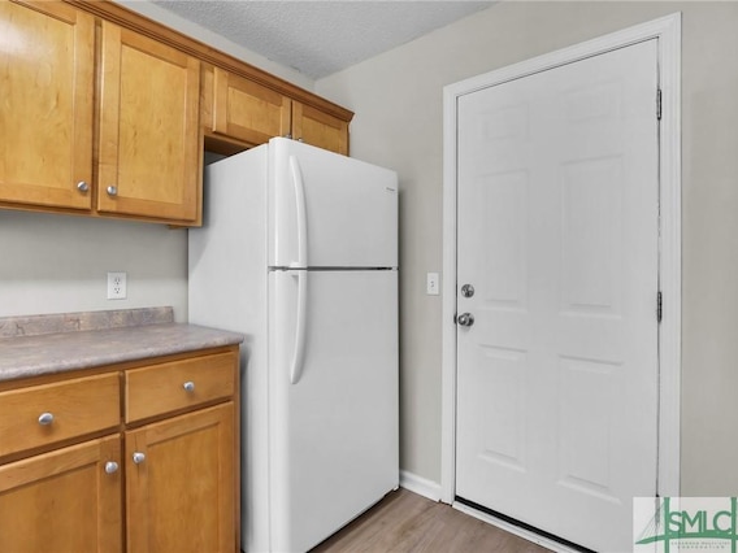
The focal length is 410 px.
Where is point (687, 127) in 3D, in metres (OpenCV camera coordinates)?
(1.12, -0.52, 1.51)

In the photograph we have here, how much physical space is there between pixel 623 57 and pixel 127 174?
6.39ft

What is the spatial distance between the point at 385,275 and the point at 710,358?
4.16 feet

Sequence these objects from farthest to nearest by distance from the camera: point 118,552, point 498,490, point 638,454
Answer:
point 498,490 → point 638,454 → point 118,552

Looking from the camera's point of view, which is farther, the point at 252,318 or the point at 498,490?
the point at 498,490

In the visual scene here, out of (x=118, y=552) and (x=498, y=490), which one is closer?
(x=118, y=552)

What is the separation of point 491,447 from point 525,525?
35 cm

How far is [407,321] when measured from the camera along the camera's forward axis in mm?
2256

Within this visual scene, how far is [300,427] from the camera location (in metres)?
1.62

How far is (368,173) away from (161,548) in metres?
1.66

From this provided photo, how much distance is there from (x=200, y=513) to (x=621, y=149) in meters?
2.07

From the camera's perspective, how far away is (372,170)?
1.94 m

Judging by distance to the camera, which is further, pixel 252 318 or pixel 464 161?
pixel 464 161

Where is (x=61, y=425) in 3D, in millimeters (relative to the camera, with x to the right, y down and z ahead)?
(-871, 421, 1131)

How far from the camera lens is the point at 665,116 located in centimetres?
154

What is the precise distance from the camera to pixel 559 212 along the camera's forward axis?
177cm

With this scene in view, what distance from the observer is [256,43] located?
7.23 ft

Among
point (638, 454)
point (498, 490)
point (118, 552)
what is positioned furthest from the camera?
point (498, 490)

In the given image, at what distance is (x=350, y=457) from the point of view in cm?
185

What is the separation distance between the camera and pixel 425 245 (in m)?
2.18

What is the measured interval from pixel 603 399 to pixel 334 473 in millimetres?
1139

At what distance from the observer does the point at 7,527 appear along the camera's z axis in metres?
1.05

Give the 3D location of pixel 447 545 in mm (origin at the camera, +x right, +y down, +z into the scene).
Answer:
(334, 1155, 1786)
